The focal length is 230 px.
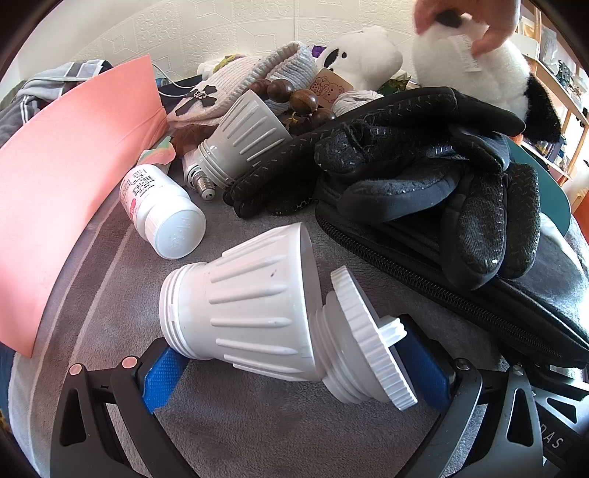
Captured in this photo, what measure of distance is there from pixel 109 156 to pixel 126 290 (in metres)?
0.162

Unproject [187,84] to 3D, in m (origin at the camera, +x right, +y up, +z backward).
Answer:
(-0.251, 0.392, -0.388)

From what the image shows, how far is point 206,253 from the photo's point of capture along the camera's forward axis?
134mm

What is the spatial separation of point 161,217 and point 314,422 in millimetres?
129

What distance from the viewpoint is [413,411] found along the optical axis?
0.076 m

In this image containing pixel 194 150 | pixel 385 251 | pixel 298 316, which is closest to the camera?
pixel 298 316

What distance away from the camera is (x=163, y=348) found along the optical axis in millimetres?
80

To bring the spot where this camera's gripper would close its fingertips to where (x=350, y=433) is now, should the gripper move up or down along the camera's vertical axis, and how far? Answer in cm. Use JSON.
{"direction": "down", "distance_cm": 4.7}

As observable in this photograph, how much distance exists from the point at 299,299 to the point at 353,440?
7.7cm

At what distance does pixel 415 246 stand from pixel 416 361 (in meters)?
0.052

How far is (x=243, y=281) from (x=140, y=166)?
13.8cm

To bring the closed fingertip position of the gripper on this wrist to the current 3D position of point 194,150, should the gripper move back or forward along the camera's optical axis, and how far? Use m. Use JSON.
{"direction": "forward", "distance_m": 0.042}

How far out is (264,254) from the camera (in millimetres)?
69

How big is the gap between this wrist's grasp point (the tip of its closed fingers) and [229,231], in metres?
0.063

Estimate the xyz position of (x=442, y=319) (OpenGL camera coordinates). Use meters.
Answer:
(0.081, -0.038, -0.101)

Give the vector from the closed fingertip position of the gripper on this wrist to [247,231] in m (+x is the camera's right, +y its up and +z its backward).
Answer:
(-0.029, 0.047, -0.010)

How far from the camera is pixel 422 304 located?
10.8cm

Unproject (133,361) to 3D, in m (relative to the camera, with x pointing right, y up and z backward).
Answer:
(-0.066, -0.046, -0.068)

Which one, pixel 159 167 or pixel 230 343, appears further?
pixel 159 167

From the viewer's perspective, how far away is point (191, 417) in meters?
0.079

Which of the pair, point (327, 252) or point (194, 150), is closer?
point (327, 252)

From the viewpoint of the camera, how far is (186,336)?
0.078 m

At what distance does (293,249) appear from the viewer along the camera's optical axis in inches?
2.58

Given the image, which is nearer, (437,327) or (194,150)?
(437,327)

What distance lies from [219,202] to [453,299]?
0.161 metres

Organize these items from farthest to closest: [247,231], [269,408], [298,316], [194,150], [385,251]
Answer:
[194,150], [247,231], [385,251], [269,408], [298,316]

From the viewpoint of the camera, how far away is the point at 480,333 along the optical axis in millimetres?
93
